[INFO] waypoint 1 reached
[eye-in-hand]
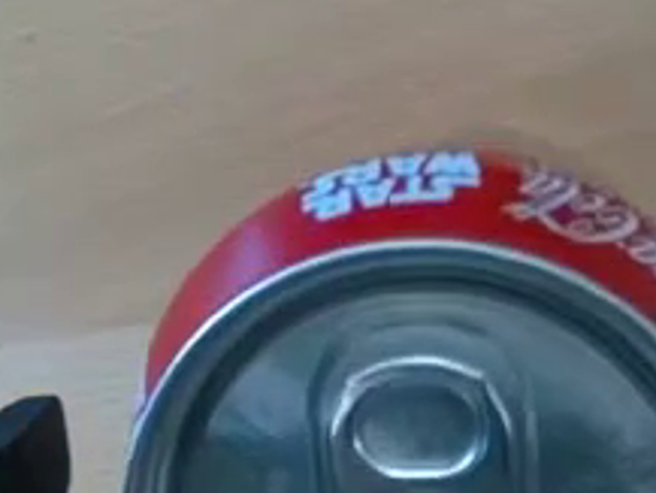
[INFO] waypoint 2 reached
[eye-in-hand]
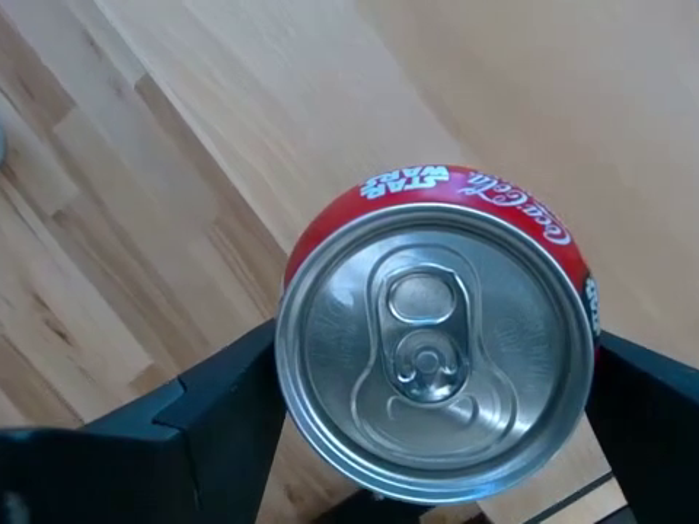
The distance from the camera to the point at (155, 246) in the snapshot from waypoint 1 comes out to 211 mm.
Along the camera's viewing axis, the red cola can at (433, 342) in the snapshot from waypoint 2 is 82 mm out.
